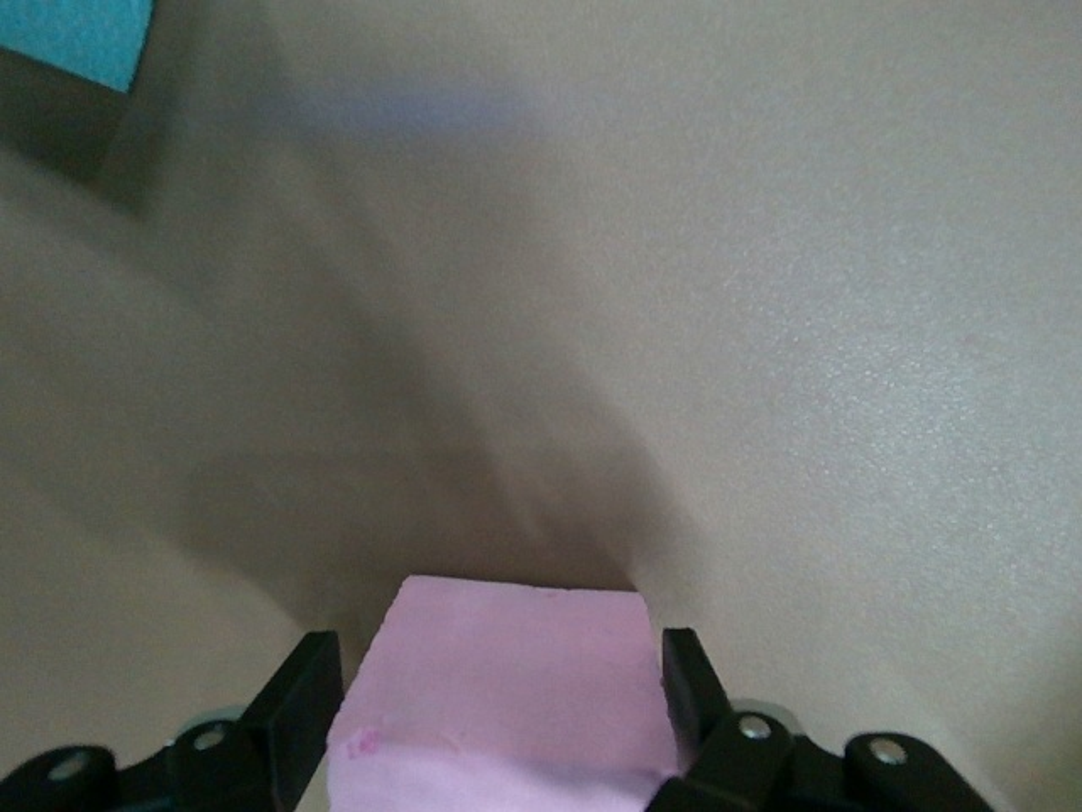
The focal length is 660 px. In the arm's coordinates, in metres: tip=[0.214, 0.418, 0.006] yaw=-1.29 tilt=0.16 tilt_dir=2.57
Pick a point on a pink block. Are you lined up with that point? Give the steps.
Pink block: at (509, 697)
Spot straight below the gripper: (501, 646)
Offset right in the image ≈ 0.008 m
Offset up in the image ≈ 0.009 m, ignoring height (the point only appears below the landing spot because of the viewpoint)
Image right, in the arm's axes = (cos(yaw), sin(yaw)) = (cos(-1.29), sin(-1.29)) = (0.277, -0.961)
Image up, in the arm's axes = (-sin(yaw), cos(yaw)) = (0.961, 0.277)
Move = offset right × image right + offset up × image up = 0.008 × (0.277, -0.961) + 0.009 × (0.961, 0.277) = (0.011, -0.005) m
Target = tip + move = (0.214, 0.418) + (0.011, -0.005) = (0.225, 0.413) m
Length of the move = √(0.011² + (-0.005)²) = 0.012 m
Lined up (within 0.02 m)? 0.012 < 0.02, so yes
